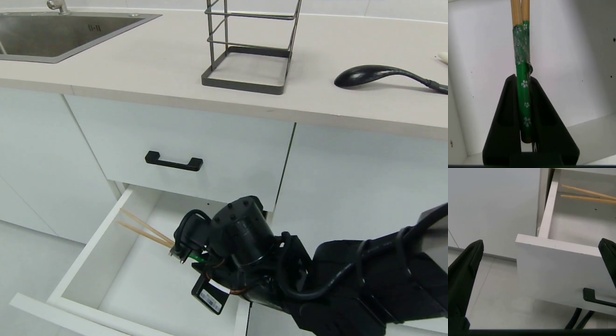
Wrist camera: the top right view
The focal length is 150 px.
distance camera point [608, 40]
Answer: 0.292 meters
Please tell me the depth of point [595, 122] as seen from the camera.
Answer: 0.252 meters
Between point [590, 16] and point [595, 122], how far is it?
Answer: 0.186 meters
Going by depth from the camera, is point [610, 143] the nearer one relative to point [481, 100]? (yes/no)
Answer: yes
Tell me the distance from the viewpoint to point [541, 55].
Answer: 0.277 meters
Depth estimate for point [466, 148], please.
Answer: 0.245 meters
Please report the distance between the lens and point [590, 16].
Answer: 0.291 meters
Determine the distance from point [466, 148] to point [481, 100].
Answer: 0.084 meters
